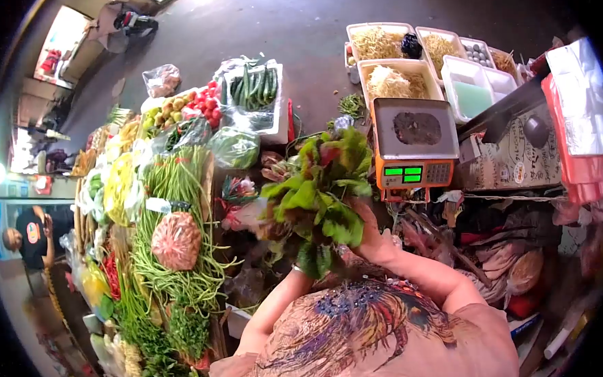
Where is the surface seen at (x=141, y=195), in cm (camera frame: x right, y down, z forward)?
(-70.1, 2.8, 72.3)

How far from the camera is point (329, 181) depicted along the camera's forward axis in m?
0.400

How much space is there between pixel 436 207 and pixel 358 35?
99.0cm

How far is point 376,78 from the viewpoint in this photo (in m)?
0.800

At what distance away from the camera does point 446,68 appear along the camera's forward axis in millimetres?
627

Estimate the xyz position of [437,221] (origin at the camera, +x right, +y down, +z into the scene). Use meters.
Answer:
(0.733, 0.177, 0.947)

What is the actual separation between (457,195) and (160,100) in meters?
2.303

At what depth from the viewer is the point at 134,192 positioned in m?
0.753

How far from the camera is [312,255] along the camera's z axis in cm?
38.2

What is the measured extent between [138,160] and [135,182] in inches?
4.27

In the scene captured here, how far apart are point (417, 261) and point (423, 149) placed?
0.474 m

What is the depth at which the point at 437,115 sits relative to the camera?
63.6 centimetres

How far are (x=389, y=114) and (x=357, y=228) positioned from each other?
1.734 ft

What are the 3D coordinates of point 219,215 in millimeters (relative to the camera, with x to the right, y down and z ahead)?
(-311, 101, 752)

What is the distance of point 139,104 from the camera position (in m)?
2.179

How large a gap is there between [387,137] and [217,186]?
25.77 inches

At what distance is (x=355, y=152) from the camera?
367mm

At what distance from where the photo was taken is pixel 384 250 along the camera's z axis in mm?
377
